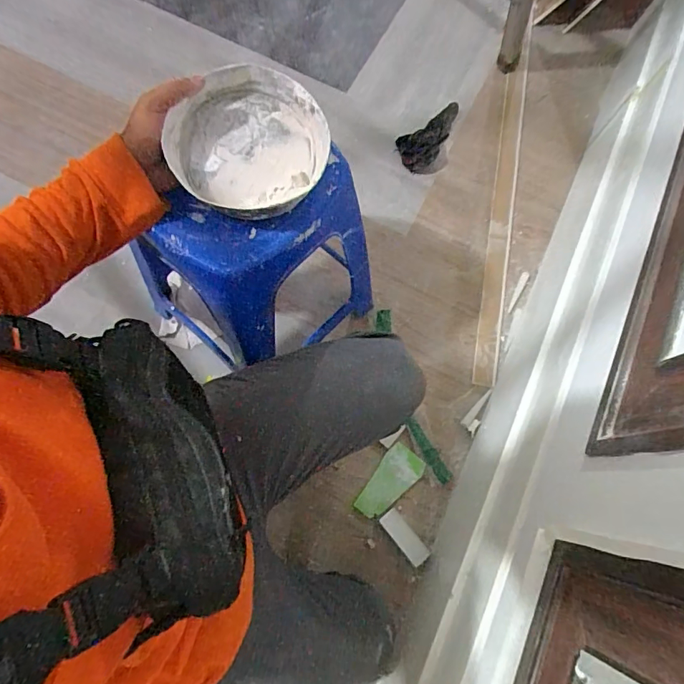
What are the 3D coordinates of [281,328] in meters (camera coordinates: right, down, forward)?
(-0.128, -0.029, 0.975)

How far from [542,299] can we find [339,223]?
620 millimetres

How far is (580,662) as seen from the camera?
15.12 inches

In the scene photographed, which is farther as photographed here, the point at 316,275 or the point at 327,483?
the point at 316,275

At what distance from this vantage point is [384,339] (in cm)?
67.7

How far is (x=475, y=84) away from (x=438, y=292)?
24.57 inches

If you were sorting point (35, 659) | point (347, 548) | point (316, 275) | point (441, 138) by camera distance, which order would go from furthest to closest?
point (441, 138) → point (316, 275) → point (347, 548) → point (35, 659)

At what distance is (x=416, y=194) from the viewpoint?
109.2cm

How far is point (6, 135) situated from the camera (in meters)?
1.042

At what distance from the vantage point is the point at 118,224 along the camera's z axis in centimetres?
51.0

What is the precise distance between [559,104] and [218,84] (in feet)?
3.691

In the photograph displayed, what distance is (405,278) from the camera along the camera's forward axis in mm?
1058

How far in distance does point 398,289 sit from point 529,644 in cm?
71.9

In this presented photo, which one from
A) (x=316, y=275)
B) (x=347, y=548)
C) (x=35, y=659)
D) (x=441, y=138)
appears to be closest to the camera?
(x=35, y=659)

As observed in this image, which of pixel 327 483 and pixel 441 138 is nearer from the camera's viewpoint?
pixel 327 483

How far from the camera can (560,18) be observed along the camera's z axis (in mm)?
1297

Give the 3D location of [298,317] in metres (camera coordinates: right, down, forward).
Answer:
(-0.094, -0.053, 0.982)

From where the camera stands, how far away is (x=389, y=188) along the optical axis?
3.561ft

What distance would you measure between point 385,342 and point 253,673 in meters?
0.462

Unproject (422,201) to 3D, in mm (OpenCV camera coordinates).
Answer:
(194, -336, 1090)

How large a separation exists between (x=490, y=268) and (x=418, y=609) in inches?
28.28

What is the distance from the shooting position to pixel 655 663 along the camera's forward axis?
0.336 metres

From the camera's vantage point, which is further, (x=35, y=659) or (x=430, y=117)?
(x=430, y=117)
